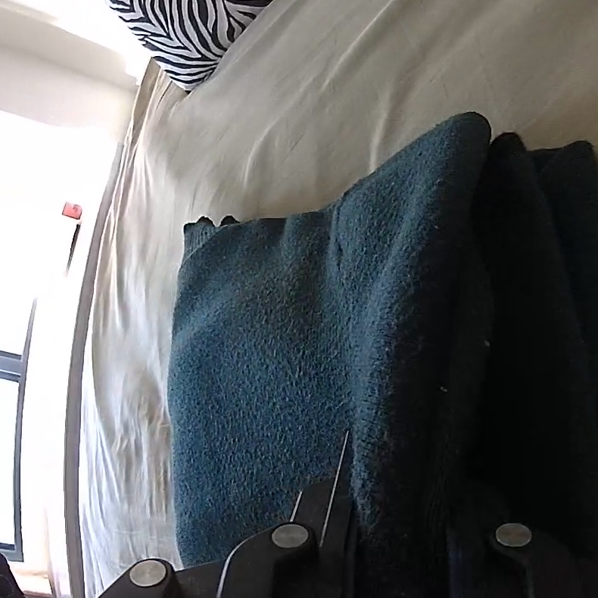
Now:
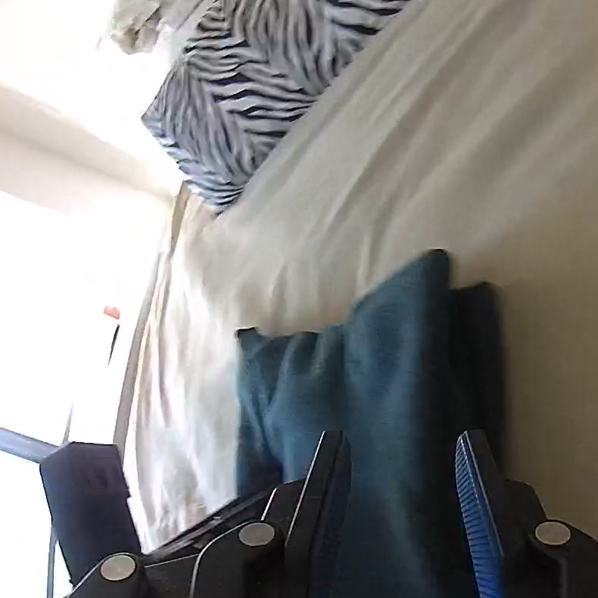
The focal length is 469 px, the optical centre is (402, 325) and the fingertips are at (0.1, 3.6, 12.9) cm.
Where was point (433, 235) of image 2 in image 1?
[487, 88]
